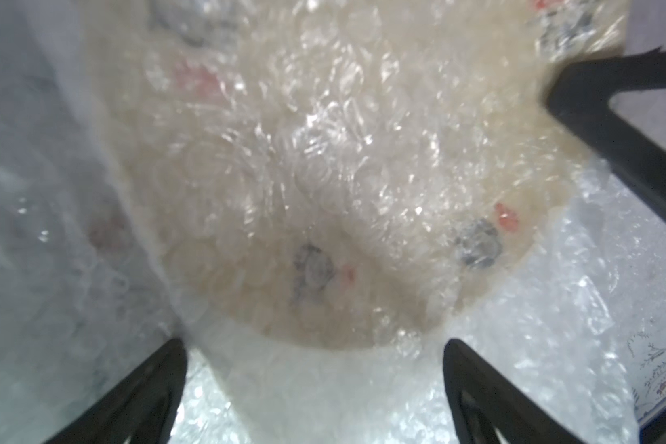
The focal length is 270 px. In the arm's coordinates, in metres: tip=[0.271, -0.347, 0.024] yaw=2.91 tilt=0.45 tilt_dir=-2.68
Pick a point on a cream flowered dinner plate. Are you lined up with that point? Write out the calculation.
Cream flowered dinner plate: pixel (327, 148)
Going straight down, the gripper lands at: (312, 331)
Gap right in the picture ≈ 0.005 m
Gap up in the picture ≈ 0.066 m
Picture right, in the arm's axes = (cos(yaw), sin(yaw)) = (cos(2.91), sin(2.91)) = (-0.973, 0.230)
Picture up, in the arm's axes = (-sin(yaw), cos(yaw)) = (-0.230, -0.973)
Move = gap right · picture right + gap up · picture up = 0.005 · (-0.973, 0.230) + 0.066 · (-0.230, -0.973) = (-0.020, -0.063) m
New position = tip + move = (0.271, -0.347) + (-0.020, -0.063) = (0.251, -0.410) m
Length of the move = √((-0.020)² + (-0.063)²) = 0.066 m
Lined up (within 0.02 m)? 0.066 ≥ 0.02, so no
